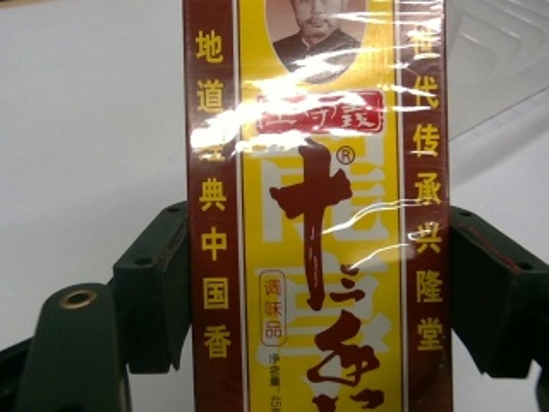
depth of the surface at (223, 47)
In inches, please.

2.9

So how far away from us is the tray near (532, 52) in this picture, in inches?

9.1

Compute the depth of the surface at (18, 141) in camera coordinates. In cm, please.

22.9

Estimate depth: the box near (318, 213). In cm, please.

7.5

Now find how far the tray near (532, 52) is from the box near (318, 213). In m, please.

0.241

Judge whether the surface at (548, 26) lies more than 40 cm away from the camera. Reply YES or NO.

NO

